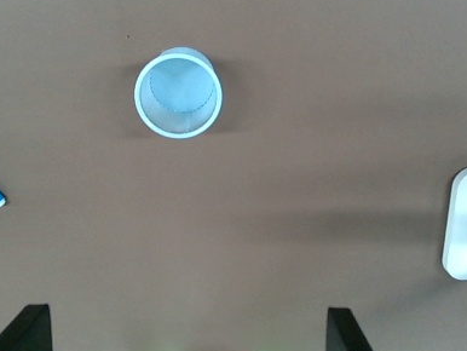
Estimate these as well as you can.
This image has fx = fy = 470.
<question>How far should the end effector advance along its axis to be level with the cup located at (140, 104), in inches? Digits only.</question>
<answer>13.2</answer>
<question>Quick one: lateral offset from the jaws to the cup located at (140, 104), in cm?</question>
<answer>left by 7.4</answer>
